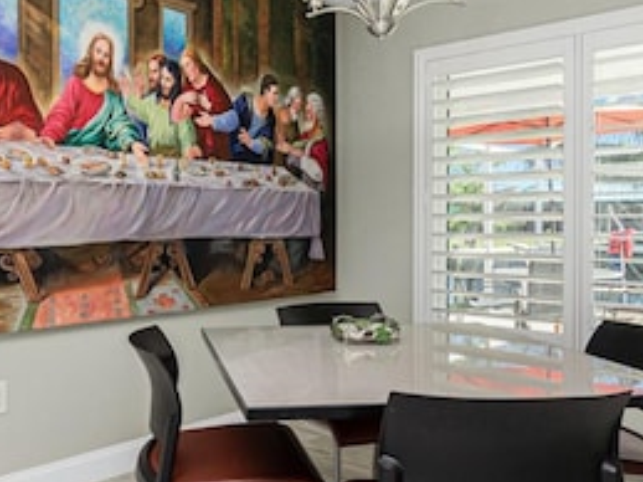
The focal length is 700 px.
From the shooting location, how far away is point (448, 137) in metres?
4.11

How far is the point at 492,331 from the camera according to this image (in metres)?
2.90

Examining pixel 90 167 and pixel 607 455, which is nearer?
pixel 607 455

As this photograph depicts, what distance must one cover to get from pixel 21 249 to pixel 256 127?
160cm

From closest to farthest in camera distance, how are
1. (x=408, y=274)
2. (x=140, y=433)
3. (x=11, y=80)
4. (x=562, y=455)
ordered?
1. (x=562, y=455)
2. (x=11, y=80)
3. (x=140, y=433)
4. (x=408, y=274)

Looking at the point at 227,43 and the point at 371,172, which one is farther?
the point at 371,172

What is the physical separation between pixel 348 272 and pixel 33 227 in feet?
7.28

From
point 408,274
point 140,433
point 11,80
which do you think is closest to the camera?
point 11,80

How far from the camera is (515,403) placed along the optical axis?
143 centimetres

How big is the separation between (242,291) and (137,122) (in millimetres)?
1120

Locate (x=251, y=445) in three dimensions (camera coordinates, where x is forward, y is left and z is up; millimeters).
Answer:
(2192, 230, -634)

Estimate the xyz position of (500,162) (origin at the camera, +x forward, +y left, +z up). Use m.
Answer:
(3.94, -0.91, 0.42)

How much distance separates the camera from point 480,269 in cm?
403

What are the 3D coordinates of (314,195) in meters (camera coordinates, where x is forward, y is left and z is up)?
(4.31, 0.07, 0.28)

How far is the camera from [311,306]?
10.3 feet

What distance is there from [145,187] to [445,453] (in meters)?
2.19

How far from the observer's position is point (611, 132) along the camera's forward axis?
11.9 ft

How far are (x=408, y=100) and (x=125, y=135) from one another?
181 centimetres

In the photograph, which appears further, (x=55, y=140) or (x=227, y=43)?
(x=227, y=43)

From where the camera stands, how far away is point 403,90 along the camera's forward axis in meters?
4.27

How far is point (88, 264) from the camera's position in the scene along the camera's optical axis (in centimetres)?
301

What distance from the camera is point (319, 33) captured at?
173 inches

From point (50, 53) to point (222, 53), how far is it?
1081 mm
